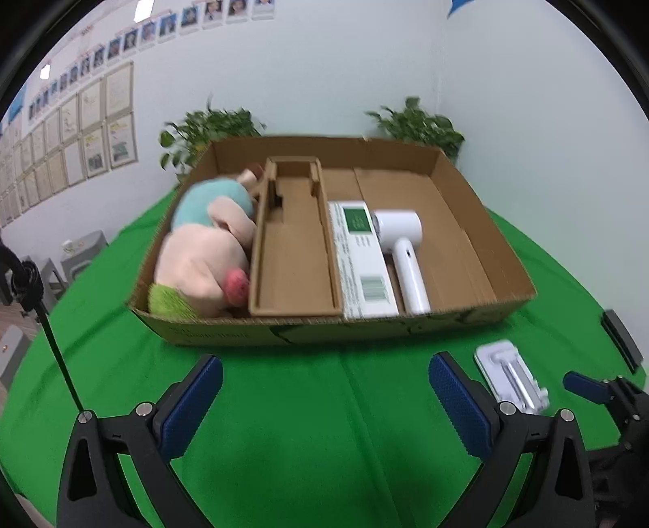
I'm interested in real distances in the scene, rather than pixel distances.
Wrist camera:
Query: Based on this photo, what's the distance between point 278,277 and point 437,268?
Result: ~22.3 cm
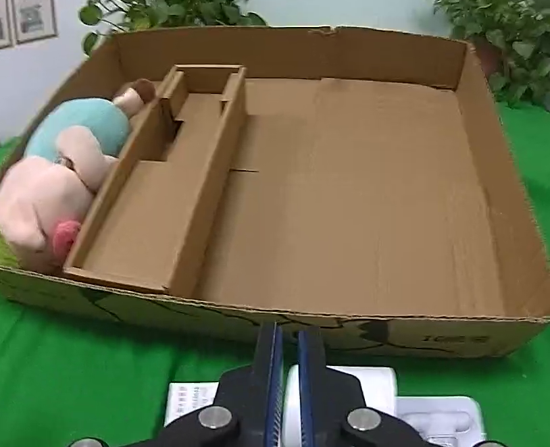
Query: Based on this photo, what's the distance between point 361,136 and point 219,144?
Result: ~15.3 cm
